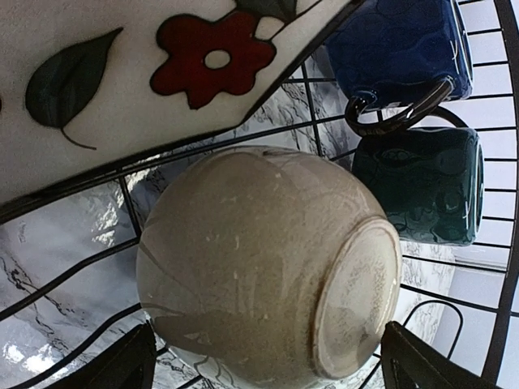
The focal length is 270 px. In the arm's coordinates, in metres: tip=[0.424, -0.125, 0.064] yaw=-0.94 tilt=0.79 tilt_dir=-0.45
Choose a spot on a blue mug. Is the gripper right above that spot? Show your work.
Blue mug: pixel (399, 53)
Spot straight below the gripper: (267, 342)
Gap right in the picture ≈ 0.092 m
Gap up in the picture ≈ 0.133 m
Picture right, in the arm's axes = (cos(yaw), sin(yaw)) = (cos(-0.94), sin(-0.94)) = (0.590, -0.808)
Picture up, in the arm's axes = (-sin(yaw), cos(yaw)) = (0.808, 0.590)
Move = gap right × picture right + gap up × picture up = 0.092 × (0.590, -0.808) + 0.133 × (0.808, 0.590) = (0.162, 0.004) m
New position = tip + move = (0.424, -0.125) + (0.162, 0.004) = (0.586, -0.121) m
Length of the move = √(0.162² + 0.004²) = 0.162 m
Lined up (within 0.02 m)? 0.162 ≥ 0.02, so no
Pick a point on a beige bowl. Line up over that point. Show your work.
Beige bowl: pixel (269, 261)
Spot straight below the gripper: (267, 342)
Gap right in the picture ≈ -0.011 m
Gap up in the picture ≈ 0.039 m
Picture right, in the arm's axes = (cos(yaw), sin(yaw)) = (cos(-0.94), sin(-0.94)) = (0.590, -0.808)
Picture up, in the arm's axes = (-sin(yaw), cos(yaw)) = (0.808, 0.590)
Move = gap right × picture right + gap up × picture up = -0.011 × (0.590, -0.808) + 0.039 × (0.808, 0.590) = (0.025, 0.032) m
New position = tip + move = (0.424, -0.125) + (0.025, 0.032) = (0.449, -0.093) m
Length of the move = √(0.025² + 0.032²) = 0.041 m
Lined up before the move (within 0.02 m)? 0.041 ≥ 0.02, so no
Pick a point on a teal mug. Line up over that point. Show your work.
Teal mug: pixel (422, 173)
Spot straight below the gripper: (267, 342)
Gap right in the picture ≈ 0.113 m
Gap up in the picture ≈ 0.062 m
Picture right, in the arm's axes = (cos(yaw), sin(yaw)) = (cos(-0.94), sin(-0.94)) = (0.590, -0.808)
Picture up, in the arm's axes = (-sin(yaw), cos(yaw)) = (0.808, 0.590)
Move = gap right × picture right + gap up × picture up = 0.113 × (0.590, -0.808) + 0.062 × (0.808, 0.590) = (0.117, -0.055) m
New position = tip + move = (0.424, -0.125) + (0.117, -0.055) = (0.541, -0.180) m
Length of the move = √(0.117² + (-0.055)²) = 0.129 m
Lined up before the move (within 0.02 m)? 0.129 ≥ 0.02, so no
